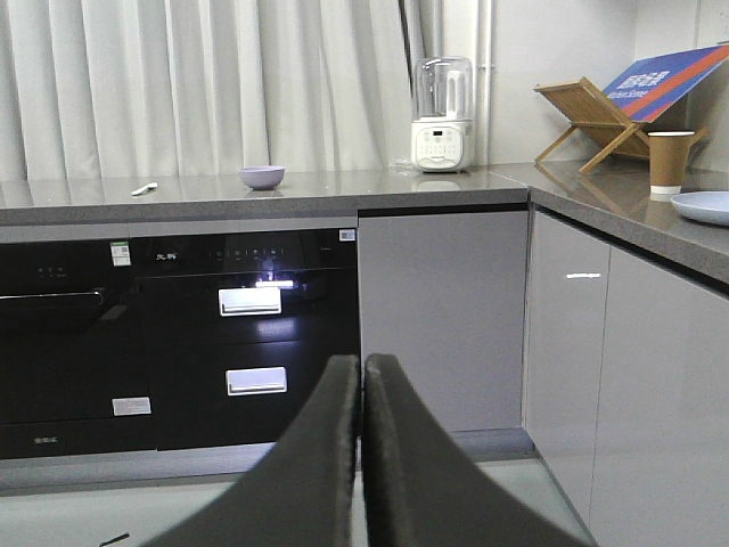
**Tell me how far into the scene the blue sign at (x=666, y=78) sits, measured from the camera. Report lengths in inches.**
65 in

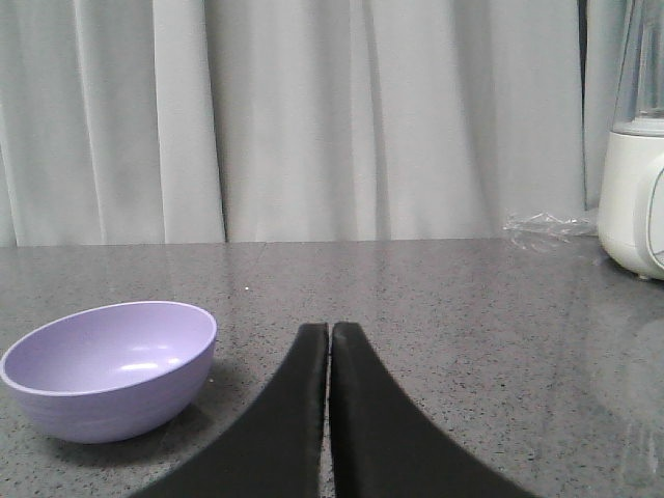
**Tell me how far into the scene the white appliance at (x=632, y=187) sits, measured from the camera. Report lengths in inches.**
22 in

